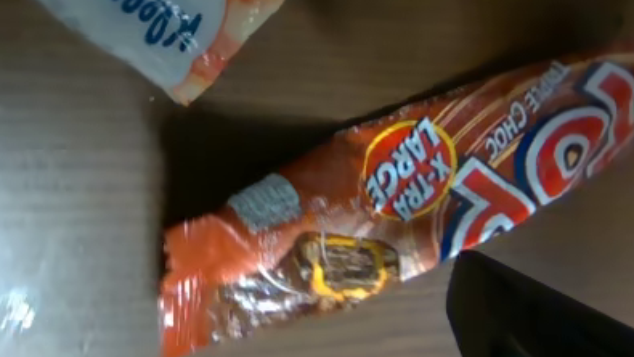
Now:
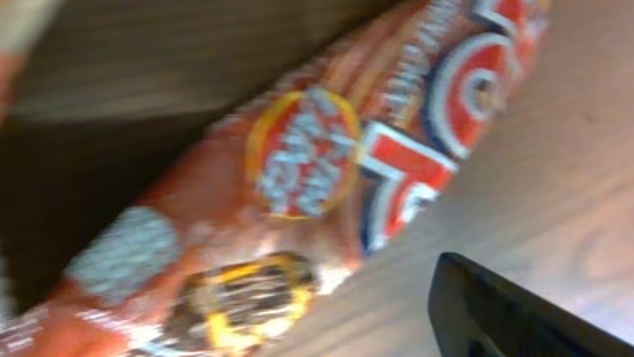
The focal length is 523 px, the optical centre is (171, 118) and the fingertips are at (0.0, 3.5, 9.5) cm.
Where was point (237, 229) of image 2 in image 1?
[345, 210]
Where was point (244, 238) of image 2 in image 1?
[349, 219]
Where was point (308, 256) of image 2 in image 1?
[395, 247]
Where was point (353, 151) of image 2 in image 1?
[448, 177]
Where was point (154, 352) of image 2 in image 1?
[269, 281]
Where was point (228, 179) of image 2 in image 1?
[345, 173]
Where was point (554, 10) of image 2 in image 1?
out of view
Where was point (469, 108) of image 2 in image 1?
[559, 165]
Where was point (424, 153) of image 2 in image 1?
[511, 192]
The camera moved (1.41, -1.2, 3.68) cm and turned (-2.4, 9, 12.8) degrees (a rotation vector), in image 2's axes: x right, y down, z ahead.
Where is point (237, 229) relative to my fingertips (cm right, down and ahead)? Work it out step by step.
In image 1: (345, 210)
Lens distortion: small
Corrected for the turn = (345, 210) rotated by (2.4, -9, -12.8) degrees = (270, 154)
Disparity in y = 154 - 229 = -75 px
Pixels from centre = 154 - 118 = 36 px
Depth = (focal length * move down - pixels from centre * move ahead) / disparity = (523 * (-1.2) - 36 * 3.68) / (-75) = (-627.6 - 132.48) / (-75) = -760.08 / (-75) = 10.1 cm
Right of the camera = (x - centre x) * depth / focal length = (237 - 171) * 10.1 / 523 = 1.3 cm
Down from the camera = (y - centre y) * depth / focal length = (229 - 118) * 10.1 / 523 = 2.1 cm
Offset = (right, down, depth) - fingertips = (1.3, 2.1, 10.1) - (0.0, 3.5, 9.5) = (1.3, -1.4, 0.6) cm
Between the fingers? maybe
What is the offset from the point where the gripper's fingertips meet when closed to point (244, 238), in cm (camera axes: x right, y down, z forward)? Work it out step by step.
In image 1: (349, 219)
Lens distortion: small
Corrected for the turn = (349, 219) rotated by (2.4, -9, -12.8) degrees = (276, 162)
Disparity in y = 162 - 238 = -76 px
Pixels from centre = 162 - 118 = 44 px
Depth = (focal length * move down - pixels from centre * move ahead) / disparity = (523 * (-1.2) - 44 * 3.68) / (-76) = (-627.6 - 161.92) / (-76) = -789.52 / (-76) = 10.4 cm
Right of the camera = (x - centre x) * depth / focal length = (244 - 171) * 10.4 / 523 = 1.5 cm
Down from the camera = (y - centre y) * depth / focal length = (238 - 118) * 10.4 / 523 = 2.4 cm
Offset = (right, down, depth) - fingertips = (1.5, 2.4, 10.4) - (0.0, 3.5, 9.5) = (1.5, -1.1, 0.9) cm
Between the fingers? maybe
